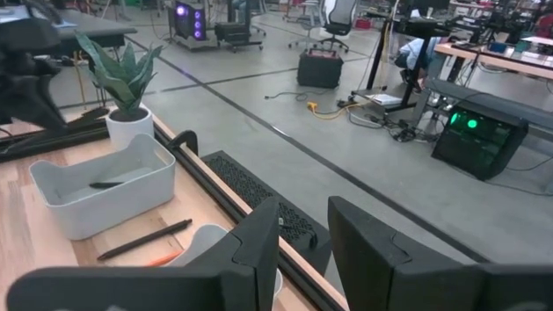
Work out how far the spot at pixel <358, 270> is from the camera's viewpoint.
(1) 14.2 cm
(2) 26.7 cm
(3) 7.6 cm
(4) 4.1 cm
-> 3
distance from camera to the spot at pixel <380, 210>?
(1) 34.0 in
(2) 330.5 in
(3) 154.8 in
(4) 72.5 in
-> 4
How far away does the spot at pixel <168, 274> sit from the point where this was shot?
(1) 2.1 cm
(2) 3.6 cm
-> 2
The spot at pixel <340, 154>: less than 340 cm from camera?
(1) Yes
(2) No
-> 1
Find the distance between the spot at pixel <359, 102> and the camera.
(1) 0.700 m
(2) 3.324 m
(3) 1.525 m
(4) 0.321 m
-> 2
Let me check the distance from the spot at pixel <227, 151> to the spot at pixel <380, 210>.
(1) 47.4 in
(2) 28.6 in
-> 1
